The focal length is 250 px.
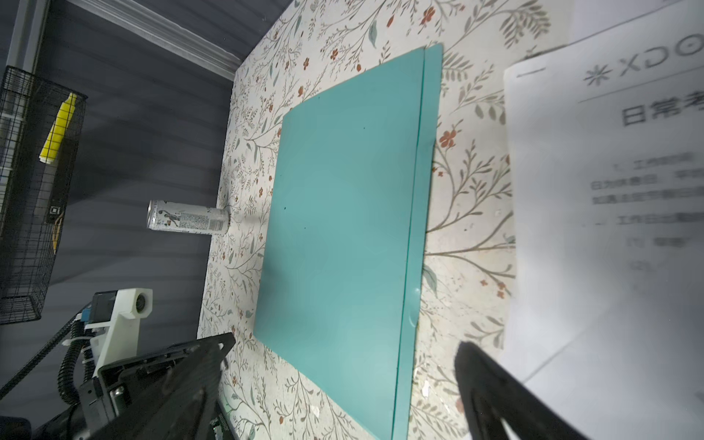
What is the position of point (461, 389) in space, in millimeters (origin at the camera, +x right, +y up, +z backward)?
(47, -63, -95)

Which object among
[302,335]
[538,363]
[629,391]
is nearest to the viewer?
[629,391]

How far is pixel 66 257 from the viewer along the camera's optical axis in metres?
0.523

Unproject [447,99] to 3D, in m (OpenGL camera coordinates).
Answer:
(0.084, 0.084, -0.192)

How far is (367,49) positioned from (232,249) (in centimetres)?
43.2

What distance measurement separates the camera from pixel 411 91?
217mm

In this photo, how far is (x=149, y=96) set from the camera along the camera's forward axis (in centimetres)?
60.5

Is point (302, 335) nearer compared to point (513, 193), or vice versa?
point (513, 193)

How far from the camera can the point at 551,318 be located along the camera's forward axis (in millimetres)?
130

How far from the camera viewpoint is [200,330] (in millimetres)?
621

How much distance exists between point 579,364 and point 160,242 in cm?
76.2

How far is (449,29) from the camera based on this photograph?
0.651ft

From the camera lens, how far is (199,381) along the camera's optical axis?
0.078m

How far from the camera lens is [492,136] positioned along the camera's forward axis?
0.163 meters

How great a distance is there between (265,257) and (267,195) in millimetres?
97

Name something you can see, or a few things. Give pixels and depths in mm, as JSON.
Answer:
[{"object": "papers", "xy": [609, 191], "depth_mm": 119}]

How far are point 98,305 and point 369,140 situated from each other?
33.2 cm

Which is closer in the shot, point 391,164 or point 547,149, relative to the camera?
point 547,149
